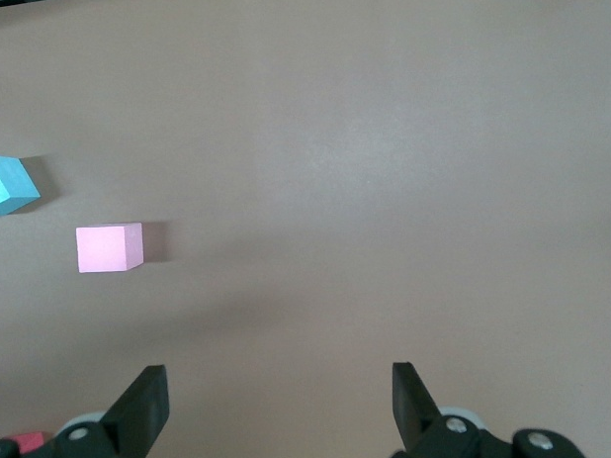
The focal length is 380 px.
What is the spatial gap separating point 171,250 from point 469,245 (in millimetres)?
435

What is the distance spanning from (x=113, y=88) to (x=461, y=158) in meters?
0.505

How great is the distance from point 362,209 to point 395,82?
0.610 ft

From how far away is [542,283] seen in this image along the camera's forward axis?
56.7cm

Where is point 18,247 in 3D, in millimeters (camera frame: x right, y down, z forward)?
(-415, 27, 549)

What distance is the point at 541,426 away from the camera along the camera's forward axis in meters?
0.585

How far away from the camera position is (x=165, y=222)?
55.1 cm

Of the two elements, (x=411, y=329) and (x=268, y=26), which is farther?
(x=411, y=329)

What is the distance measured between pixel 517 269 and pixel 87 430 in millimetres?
595

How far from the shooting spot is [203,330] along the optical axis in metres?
0.564

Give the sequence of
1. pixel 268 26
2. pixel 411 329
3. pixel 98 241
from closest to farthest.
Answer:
pixel 98 241 < pixel 268 26 < pixel 411 329

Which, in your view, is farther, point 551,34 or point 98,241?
point 551,34

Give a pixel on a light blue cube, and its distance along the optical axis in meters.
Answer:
(7, 184), 0.489 meters

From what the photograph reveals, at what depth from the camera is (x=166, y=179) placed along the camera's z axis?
1.792ft

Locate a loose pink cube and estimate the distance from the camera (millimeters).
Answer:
(108, 247), 490 millimeters

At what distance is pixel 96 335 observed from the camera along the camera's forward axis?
562 mm

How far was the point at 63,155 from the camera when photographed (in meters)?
0.540

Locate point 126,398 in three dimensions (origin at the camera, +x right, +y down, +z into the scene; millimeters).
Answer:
(-58, 55, 122)

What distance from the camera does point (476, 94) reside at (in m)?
0.545
